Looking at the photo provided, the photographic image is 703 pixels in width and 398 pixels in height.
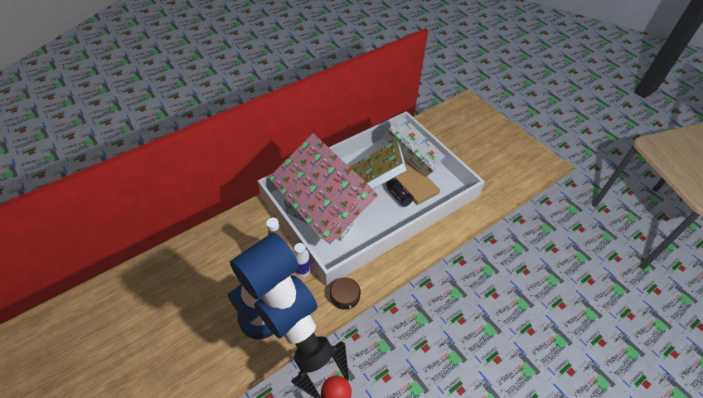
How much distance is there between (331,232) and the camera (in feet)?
4.230

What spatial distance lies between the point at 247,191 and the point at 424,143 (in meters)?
0.804

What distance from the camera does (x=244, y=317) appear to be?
1125 mm

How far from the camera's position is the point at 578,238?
229.0 centimetres

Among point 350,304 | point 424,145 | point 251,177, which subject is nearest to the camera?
point 350,304

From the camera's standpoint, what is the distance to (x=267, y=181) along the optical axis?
148.3cm

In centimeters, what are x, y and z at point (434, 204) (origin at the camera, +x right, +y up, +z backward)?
(27.1, -1.8, -151.8)

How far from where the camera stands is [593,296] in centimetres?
209.6

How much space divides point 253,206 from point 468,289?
1105 mm

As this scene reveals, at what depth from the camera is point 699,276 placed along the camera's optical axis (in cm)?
217.3

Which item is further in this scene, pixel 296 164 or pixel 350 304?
pixel 296 164

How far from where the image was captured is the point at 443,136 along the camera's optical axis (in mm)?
1721

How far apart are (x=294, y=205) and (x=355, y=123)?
2.666 ft

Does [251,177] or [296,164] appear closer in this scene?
[296,164]

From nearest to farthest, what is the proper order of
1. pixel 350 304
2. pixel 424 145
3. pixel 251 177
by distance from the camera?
pixel 350 304 < pixel 424 145 < pixel 251 177

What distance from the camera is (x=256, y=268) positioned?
0.847 metres

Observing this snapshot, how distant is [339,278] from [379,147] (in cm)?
54.9

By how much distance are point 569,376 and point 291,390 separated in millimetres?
1111

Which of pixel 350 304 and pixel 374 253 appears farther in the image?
pixel 374 253

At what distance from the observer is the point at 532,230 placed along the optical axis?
7.581ft

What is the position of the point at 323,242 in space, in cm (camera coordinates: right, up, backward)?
(-8.4, -13.2, -141.7)

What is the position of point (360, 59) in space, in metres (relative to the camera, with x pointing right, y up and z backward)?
(0.034, 0.543, -1.817)

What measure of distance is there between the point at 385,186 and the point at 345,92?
1.747ft
